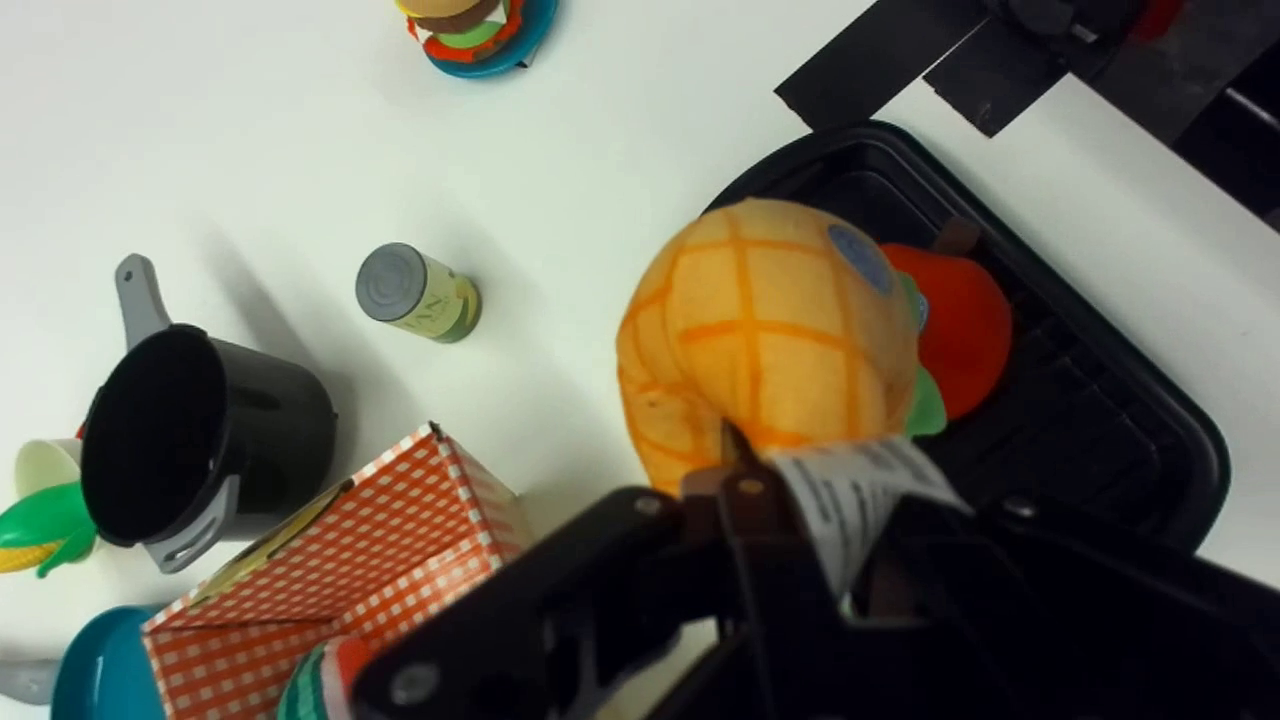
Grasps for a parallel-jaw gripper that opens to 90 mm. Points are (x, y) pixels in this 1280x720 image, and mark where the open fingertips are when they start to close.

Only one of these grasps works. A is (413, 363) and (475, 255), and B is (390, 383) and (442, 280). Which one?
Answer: A

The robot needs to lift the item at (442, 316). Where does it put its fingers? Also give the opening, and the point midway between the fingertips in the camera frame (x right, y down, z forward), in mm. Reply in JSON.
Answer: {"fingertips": [[399, 349], [448, 244]], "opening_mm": 64, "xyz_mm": [-123, -36, 411]}

